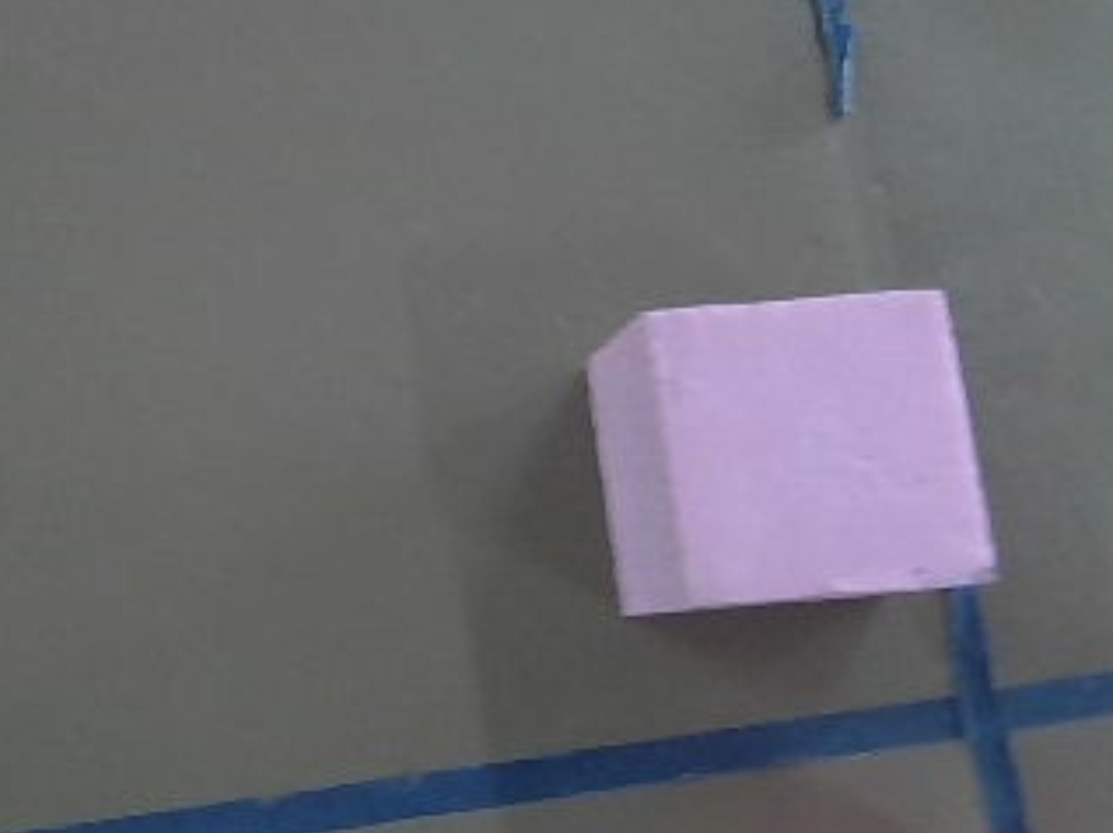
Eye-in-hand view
is the pink block @ <796, 446> narrow enough for a gripper opening of 10 cm? (Y/N)
Y.
Centring the pink block @ <796, 446> horizontally in the frame: does it need to travel right or left?
left
